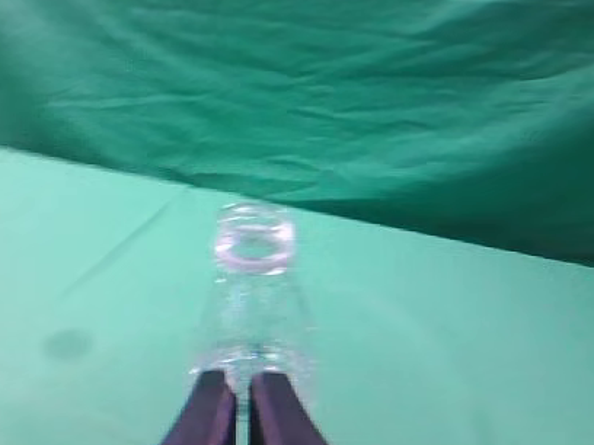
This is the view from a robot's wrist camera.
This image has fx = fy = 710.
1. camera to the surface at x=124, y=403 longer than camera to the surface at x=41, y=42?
no
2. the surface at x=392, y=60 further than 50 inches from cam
no
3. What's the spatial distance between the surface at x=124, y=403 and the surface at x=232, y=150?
14.2 inches
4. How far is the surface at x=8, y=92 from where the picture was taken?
31.2 inches
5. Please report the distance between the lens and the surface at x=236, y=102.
28.4 inches
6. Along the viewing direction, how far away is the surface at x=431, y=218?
27.4 inches
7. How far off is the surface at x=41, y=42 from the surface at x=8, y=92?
3.2 inches
